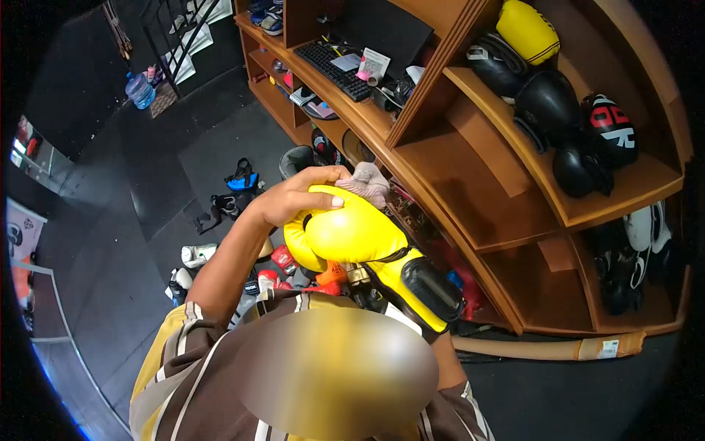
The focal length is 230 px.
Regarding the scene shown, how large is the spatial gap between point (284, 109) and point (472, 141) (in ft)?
4.395

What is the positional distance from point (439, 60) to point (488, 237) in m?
0.641

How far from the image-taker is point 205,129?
5.062ft

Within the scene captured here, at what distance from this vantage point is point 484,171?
820 mm

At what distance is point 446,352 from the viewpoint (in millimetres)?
306

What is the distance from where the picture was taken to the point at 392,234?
11.24 inches

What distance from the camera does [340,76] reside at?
31.45 inches

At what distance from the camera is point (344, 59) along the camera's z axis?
82.3 cm

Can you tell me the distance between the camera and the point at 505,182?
819mm

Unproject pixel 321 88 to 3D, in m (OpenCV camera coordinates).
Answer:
(-0.141, -0.526, 0.836)

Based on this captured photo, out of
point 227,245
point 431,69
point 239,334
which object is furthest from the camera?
point 431,69

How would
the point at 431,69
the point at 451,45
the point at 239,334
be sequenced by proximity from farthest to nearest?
the point at 431,69 > the point at 451,45 > the point at 239,334

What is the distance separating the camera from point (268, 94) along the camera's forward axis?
156.8cm

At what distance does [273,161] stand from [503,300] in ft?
5.298

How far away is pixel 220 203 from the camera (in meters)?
1.333

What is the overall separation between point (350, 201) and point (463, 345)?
107.8 centimetres

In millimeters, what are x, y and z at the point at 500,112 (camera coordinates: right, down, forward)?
(328, -228, 395)

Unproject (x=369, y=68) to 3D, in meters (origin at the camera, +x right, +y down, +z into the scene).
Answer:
(0.058, -0.595, 0.789)

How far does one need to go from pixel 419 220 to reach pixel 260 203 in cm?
91.6

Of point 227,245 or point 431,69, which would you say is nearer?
point 227,245

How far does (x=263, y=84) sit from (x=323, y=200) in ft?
6.126

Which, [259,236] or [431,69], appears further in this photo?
[431,69]
